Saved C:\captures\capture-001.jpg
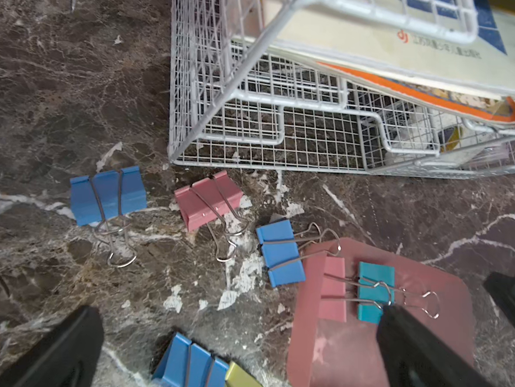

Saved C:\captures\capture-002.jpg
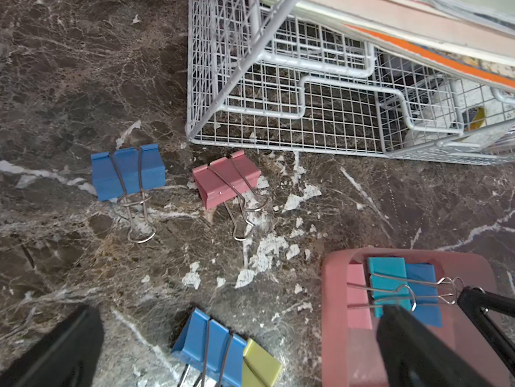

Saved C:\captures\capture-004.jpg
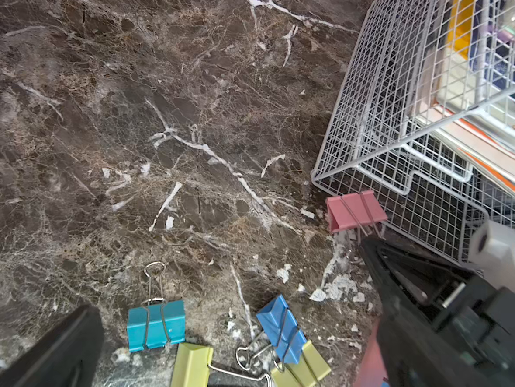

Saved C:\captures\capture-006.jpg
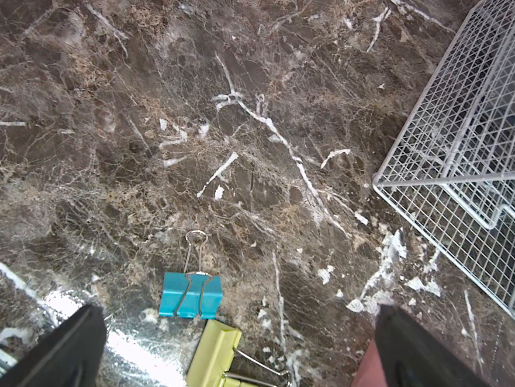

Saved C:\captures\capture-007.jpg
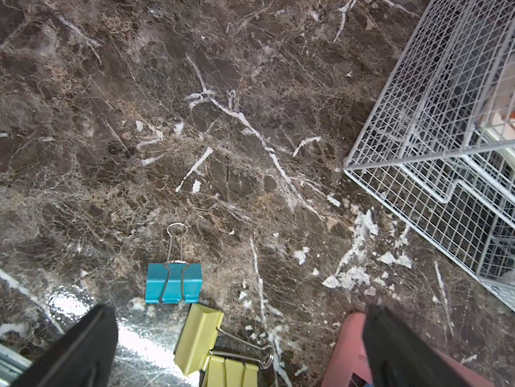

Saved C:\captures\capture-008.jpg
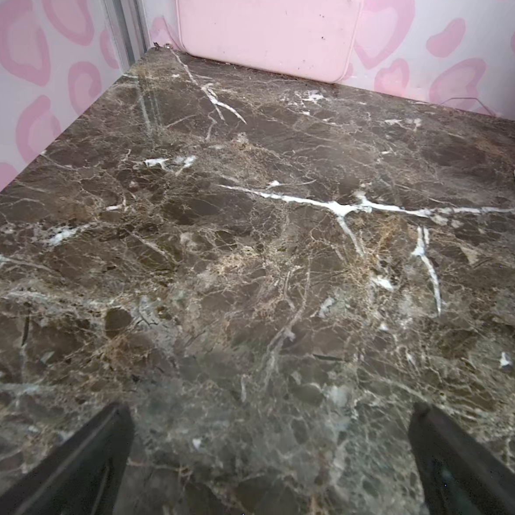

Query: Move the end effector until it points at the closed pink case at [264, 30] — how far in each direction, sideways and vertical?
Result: 0.7 centimetres left, 14.7 centimetres up
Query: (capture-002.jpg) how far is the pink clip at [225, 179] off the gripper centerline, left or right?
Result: 1.2 centimetres left
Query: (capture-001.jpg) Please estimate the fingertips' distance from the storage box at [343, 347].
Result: roughly 23.8 centimetres
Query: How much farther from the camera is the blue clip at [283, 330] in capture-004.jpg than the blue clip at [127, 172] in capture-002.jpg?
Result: 6.8 centimetres
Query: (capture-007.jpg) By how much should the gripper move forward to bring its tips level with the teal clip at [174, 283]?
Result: roughly 12.4 centimetres
